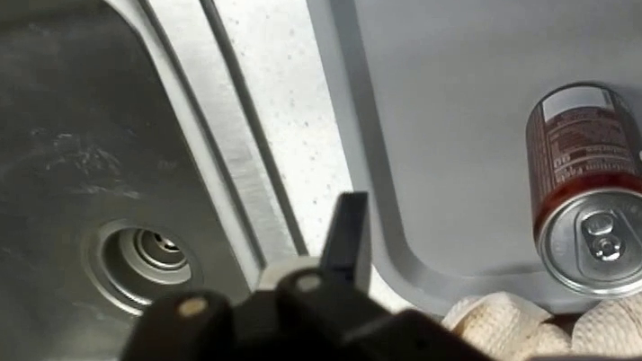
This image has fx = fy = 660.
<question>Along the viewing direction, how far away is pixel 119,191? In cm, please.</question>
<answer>Depth: 61.1 cm.</answer>
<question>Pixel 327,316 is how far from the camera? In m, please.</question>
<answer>Somewhere near 0.104 m.</answer>
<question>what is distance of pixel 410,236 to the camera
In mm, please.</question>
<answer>399 mm or so.</answer>
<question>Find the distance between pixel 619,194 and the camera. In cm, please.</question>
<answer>It's roughly 23.8 cm from the lens.</answer>
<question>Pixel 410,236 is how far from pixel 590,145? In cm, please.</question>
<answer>It comes to 15.5 cm.</answer>
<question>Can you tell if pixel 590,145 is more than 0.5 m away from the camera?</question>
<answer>no</answer>
